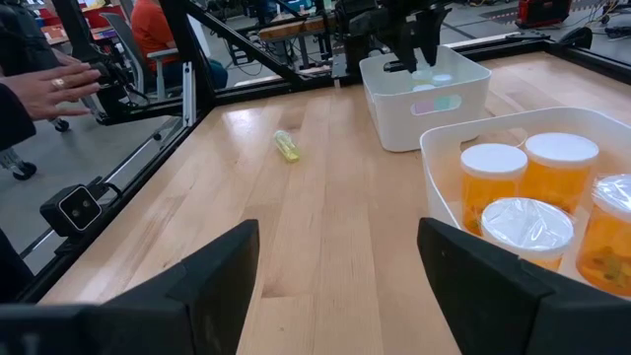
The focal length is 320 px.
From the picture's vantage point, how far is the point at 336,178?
0.39 meters

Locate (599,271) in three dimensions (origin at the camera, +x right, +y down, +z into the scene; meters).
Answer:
(0.187, 0.061, 0.208)

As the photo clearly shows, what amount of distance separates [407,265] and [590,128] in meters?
0.18

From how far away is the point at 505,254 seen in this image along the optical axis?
7.6cm

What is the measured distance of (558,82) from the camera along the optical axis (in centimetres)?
50.1

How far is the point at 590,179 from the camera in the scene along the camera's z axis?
0.24 meters

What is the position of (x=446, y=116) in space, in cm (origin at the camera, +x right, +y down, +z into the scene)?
(15.1, -7.1, 36.7)

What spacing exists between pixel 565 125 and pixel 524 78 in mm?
334

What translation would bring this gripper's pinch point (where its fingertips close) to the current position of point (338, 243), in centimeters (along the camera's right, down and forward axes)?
(1.1, 4.2, 19.2)

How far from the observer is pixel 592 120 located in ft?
0.83

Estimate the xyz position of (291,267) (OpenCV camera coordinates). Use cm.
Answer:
(-2.1, 8.0, 28.6)

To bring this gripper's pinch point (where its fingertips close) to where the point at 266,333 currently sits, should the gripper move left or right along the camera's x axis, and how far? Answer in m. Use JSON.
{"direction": "left", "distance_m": 0.047}

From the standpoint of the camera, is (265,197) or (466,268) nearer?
(466,268)

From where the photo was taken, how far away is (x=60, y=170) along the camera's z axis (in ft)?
9.18

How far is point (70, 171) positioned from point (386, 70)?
3.14 metres

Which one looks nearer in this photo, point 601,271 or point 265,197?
point 601,271

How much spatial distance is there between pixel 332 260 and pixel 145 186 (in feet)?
1.11

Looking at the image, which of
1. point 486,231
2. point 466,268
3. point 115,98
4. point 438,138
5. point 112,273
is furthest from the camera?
point 115,98

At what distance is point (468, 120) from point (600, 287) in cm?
21.4

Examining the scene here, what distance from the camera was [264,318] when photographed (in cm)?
24.8

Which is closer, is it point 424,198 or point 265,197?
point 424,198

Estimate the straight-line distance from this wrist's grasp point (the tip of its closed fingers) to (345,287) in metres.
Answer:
0.17

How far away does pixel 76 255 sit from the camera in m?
0.37

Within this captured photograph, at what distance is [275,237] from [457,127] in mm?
199

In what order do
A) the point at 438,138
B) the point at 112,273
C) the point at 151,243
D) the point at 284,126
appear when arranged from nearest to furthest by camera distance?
the point at 438,138 < the point at 112,273 < the point at 151,243 < the point at 284,126

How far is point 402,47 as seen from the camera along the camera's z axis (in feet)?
1.46

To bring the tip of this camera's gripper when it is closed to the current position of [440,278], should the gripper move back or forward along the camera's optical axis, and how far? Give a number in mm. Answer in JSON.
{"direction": "back", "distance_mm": 18}
